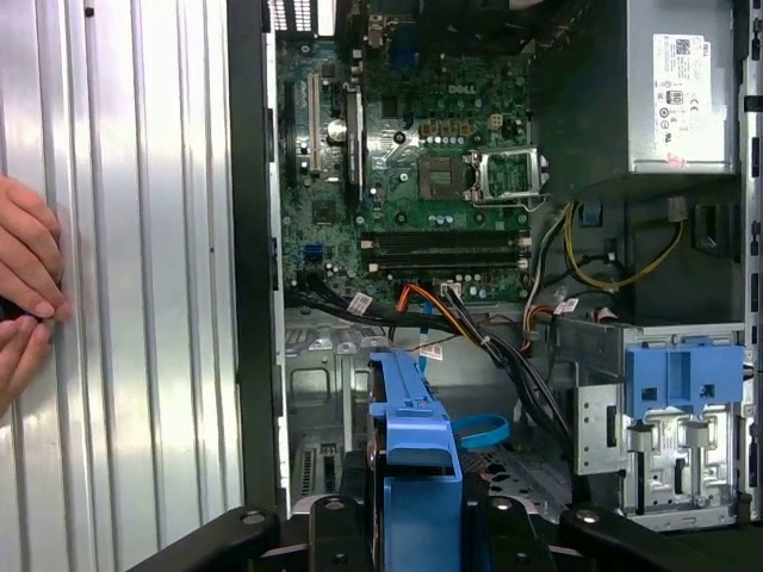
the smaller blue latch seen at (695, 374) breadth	4.7 centimetres
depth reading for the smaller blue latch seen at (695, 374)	31.3 centimetres
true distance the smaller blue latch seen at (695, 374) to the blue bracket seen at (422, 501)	27.4 centimetres
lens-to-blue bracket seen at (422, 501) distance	12.7 centimetres
